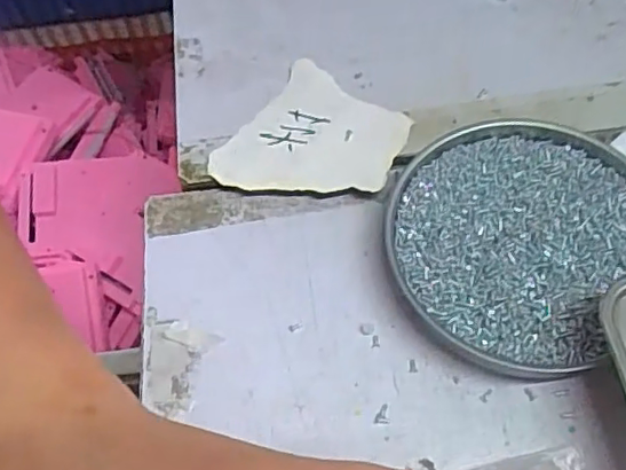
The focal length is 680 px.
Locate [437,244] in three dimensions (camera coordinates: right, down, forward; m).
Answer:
(0.063, 0.005, 0.342)

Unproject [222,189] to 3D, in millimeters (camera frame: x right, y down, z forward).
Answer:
(-50, -25, 376)

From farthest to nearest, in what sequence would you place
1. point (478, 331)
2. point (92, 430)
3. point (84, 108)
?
point (84, 108), point (478, 331), point (92, 430)

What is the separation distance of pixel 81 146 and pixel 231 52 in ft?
1.99

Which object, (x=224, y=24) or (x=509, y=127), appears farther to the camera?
(x=224, y=24)

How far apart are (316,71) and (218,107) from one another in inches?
2.49

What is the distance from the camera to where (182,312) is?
1.125ft

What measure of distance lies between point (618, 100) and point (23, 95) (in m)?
0.85

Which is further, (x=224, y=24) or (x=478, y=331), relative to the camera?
(x=224, y=24)

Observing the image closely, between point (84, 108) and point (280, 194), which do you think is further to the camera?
point (84, 108)

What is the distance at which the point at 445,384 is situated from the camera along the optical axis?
31.8cm

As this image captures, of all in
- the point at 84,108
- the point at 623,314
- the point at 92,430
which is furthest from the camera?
the point at 84,108

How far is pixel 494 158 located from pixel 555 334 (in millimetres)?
101

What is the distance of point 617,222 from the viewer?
33.7 cm

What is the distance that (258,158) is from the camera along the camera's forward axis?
381 mm

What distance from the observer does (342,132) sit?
0.39 m

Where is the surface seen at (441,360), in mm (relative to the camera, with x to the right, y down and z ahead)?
(61, 59, 321)

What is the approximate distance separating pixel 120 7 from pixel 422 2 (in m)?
0.92

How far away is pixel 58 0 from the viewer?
1185 millimetres

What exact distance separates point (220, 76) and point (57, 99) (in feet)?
2.08

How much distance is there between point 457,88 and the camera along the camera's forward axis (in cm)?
40.2

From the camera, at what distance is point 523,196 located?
35.4 cm

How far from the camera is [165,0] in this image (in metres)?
1.22
